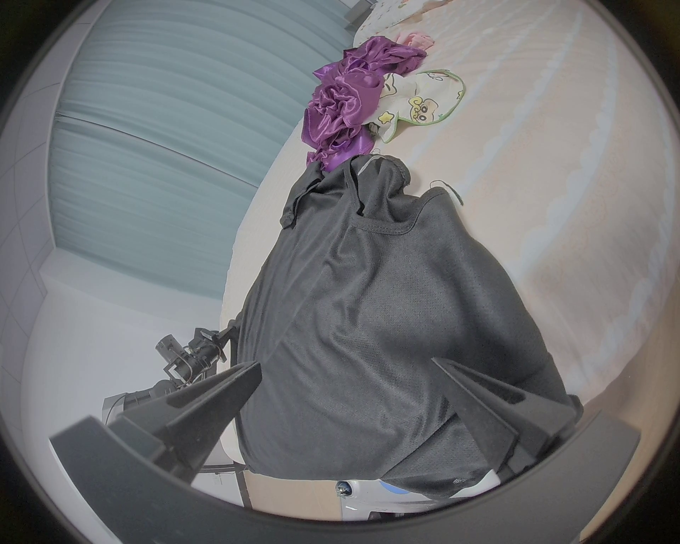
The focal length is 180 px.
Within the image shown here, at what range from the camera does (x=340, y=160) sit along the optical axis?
0.271m

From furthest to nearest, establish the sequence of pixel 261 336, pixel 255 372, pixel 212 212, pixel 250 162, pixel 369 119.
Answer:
1. pixel 212 212
2. pixel 250 162
3. pixel 261 336
4. pixel 369 119
5. pixel 255 372

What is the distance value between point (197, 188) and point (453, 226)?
1896mm

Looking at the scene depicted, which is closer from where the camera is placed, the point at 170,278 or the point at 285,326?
the point at 285,326

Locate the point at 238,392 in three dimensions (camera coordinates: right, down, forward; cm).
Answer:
(-4.6, 5.5, 6.8)

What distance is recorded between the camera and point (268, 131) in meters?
1.172

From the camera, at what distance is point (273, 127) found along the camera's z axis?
1.161 metres

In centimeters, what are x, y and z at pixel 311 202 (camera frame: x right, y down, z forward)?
(-4.9, -12.1, 30.5)

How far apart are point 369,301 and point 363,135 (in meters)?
0.240

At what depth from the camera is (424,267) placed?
131mm

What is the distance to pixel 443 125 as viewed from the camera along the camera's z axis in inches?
6.06

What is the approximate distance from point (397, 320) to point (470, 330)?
0.055m

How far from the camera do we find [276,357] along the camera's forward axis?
26.5 cm

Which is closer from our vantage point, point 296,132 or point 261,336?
point 261,336

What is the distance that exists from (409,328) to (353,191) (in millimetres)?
174

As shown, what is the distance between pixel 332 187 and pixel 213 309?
256.9 cm

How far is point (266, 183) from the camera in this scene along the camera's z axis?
960 mm

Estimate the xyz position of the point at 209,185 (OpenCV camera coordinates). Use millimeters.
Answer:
(-1131, -750, 1295)

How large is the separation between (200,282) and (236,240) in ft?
4.227

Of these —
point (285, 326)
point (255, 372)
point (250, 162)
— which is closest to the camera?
point (255, 372)

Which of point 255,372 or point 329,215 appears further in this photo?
point 329,215

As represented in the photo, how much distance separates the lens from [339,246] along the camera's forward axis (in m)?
0.211

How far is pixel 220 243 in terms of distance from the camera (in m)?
1.731
